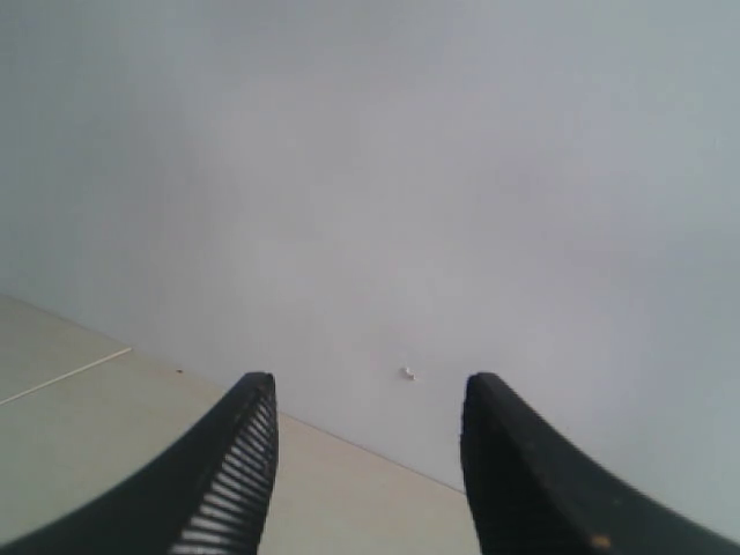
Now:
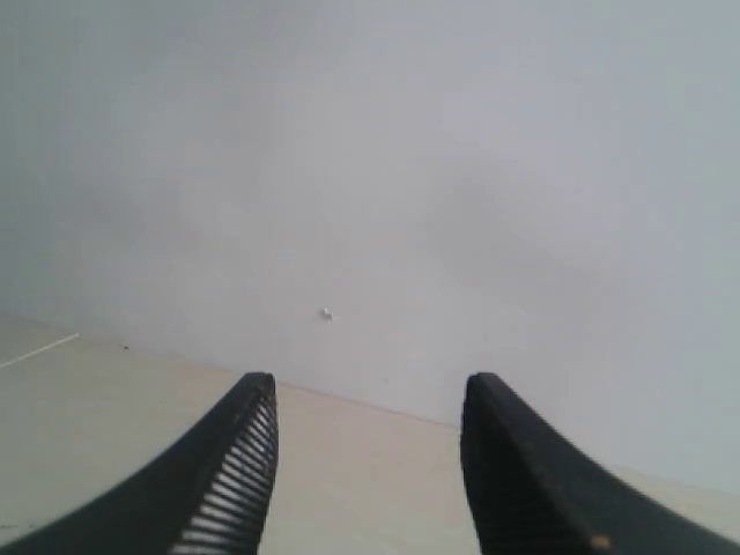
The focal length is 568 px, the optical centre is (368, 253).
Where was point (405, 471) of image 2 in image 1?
out of view
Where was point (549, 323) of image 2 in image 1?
[692, 435]
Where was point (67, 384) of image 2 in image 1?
[117, 414]
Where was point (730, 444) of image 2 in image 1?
out of view
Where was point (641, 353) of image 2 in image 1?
out of view
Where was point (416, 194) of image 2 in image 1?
[537, 258]
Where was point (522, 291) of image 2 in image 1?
[661, 392]
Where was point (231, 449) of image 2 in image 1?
on the gripper
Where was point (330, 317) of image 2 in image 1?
[411, 379]
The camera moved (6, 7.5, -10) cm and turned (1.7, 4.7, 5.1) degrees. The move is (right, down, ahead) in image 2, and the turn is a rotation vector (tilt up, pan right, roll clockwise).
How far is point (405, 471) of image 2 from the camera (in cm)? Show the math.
Match in image 1: out of view, so can't triangulate
Depth by eye ≈ 63.3 cm
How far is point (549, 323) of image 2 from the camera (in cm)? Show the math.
Match in image 1: (692, 435)
Lens distortion: small
With the camera's turn undone = (692, 435) rotated by (-1.7, -4.7, -5.1) degrees = (650, 419)
Shift in x = 650 − 549 = 101 px
Pixels from centre = 650 − 368 = 282 px
Depth = (focal length × move right − pixels from centre × move ahead) / shift = (568 × 6 − 282 × (-10)) / 101 = (3408 − (-2820)) / 101 = 6228 / 101 = 61.7 cm
